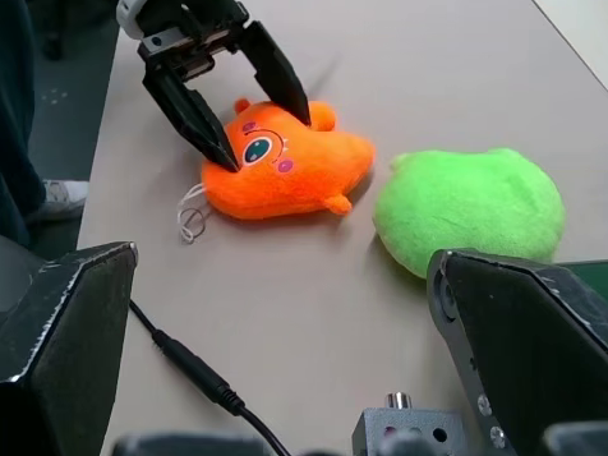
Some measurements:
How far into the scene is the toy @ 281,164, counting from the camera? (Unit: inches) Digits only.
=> 11.1
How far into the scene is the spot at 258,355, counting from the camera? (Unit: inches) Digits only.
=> 9.8
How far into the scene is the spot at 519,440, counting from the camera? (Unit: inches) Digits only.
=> 3.2
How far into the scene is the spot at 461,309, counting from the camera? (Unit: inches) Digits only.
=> 3.9
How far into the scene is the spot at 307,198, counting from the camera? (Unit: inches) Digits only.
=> 11.3
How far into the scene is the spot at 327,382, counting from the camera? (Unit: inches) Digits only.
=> 9.6
